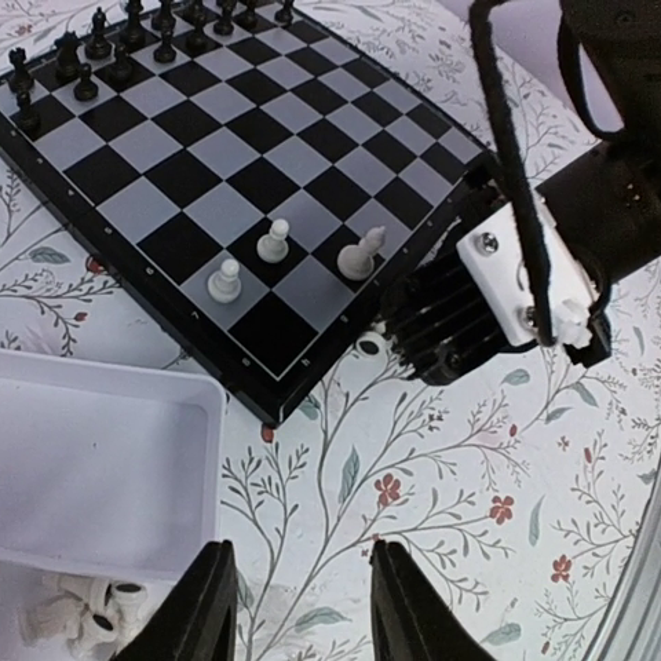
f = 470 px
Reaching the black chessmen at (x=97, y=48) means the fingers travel 13.8 centimeters left, 14.3 centimeters up and 24.6 centimeters forward.
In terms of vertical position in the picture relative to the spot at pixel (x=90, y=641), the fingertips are further up.
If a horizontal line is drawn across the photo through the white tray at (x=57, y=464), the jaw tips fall below it.
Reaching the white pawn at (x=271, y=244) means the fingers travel 1.6 centimeters left, 2.4 centimeters up and 16.1 centimeters forward.
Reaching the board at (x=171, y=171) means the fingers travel 7.3 centimeters left, 5.9 centimeters up and 19.0 centimeters forward.
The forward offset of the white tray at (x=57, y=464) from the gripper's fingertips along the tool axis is 7.3 centimeters.
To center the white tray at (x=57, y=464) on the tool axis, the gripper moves 10.8 centimeters left and 4.5 centimeters down.
